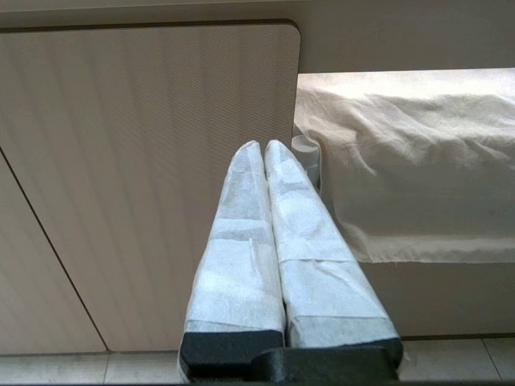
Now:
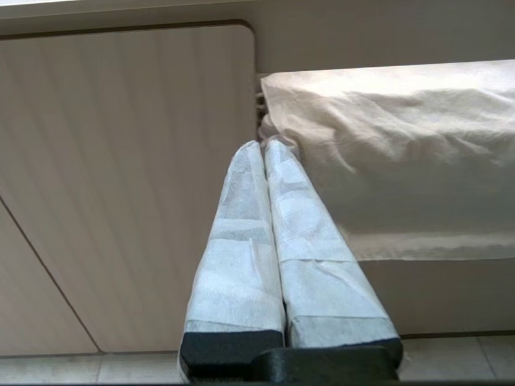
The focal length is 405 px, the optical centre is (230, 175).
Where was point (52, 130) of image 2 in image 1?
[85, 125]
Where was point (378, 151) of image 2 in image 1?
[399, 154]
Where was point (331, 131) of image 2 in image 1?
[352, 133]
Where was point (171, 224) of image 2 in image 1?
[195, 223]
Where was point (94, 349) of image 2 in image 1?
[102, 348]
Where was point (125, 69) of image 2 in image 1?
[167, 65]
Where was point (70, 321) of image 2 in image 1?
[80, 320]
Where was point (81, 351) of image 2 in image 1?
[88, 350]
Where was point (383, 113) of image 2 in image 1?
[404, 116]
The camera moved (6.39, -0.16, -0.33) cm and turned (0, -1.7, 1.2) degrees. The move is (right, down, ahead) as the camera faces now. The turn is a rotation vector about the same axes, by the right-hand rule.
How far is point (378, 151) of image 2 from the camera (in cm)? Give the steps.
In image 1: (399, 154)
Lens distortion: small
Corrected for the turn = (399, 154) rotated by (0, 1.7, -1.2) degrees = (413, 150)
Disparity in x = 413 − 378 = 35 px
Pixels from centre = 413 − 230 = 183 px
Depth = (focal length × move right − pixels from centre × move ahead) ÷ disparity = (405 × 6.39 − 183 × (-0.33)) ÷ 35 = (2587.95 − (-60.39)) ÷ 35 = 2648.34 ÷ 35 = 75.7 cm
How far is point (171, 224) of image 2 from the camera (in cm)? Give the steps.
In image 1: (195, 223)
Lens distortion: small
Corrected for the turn = (195, 223) rotated by (0, 1.7, -1.2) degrees = (208, 223)
Disparity in x = 208 − 171 = 37 px
Pixels from centre = 208 − 230 = -22 px
Depth = (focal length × move right − pixels from centre × move ahead) ÷ disparity = (405 × 6.39 − (-22) × (-0.33)) ÷ 37 = (2587.95 − 7.26) ÷ 37 = 2580.69 ÷ 37 = 69.7 cm
